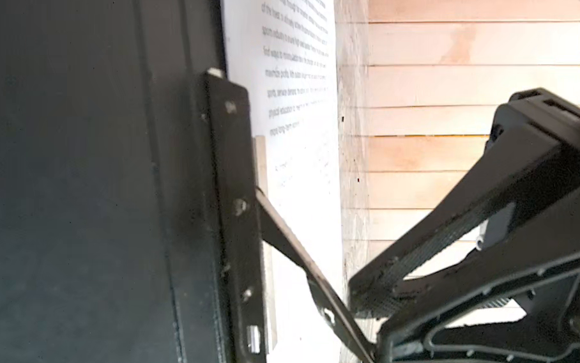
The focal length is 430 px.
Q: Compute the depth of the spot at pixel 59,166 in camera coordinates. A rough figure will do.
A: It's about 73 millimeters away.
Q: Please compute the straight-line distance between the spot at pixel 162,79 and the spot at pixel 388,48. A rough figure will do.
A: I get 766 millimeters.
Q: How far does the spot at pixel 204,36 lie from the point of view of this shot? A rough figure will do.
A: Depth: 122 millimeters.
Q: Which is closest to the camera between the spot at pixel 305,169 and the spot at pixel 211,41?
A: Should be the spot at pixel 211,41.
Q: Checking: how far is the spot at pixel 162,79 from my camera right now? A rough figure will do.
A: 101 millimeters from the camera.
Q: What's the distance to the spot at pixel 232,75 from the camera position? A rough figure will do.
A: 131 millimeters.
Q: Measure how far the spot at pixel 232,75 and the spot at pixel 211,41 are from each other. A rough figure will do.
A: 10 millimeters
